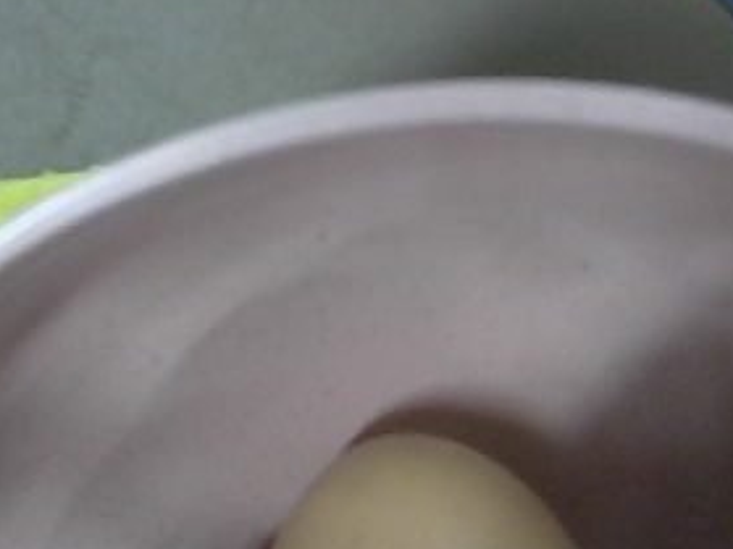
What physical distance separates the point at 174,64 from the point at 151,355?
4.0cm

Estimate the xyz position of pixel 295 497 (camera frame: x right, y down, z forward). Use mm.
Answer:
(-9, 30, 163)

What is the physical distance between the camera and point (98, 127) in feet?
0.533

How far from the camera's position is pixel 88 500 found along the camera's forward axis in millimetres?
155

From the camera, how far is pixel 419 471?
0.487 feet

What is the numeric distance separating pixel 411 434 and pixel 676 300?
0.037 m

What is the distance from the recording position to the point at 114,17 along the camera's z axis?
160 millimetres

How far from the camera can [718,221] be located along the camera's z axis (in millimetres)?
127

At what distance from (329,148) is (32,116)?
7.4 centimetres

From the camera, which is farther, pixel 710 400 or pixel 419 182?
pixel 710 400

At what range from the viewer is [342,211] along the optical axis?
5.40 inches

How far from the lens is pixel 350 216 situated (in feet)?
0.456

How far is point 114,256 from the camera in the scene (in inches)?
4.71

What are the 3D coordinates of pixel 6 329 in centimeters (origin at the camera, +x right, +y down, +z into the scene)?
(-3.5, 0.5, 11.8)

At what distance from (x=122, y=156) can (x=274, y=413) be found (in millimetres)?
40

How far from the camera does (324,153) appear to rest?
0.106 meters

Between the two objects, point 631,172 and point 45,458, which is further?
point 45,458

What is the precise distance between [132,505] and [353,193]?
0.180ft

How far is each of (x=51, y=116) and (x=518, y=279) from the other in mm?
66

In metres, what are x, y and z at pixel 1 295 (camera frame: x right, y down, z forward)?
(-0.032, 0.002, 0.106)

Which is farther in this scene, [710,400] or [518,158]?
[710,400]
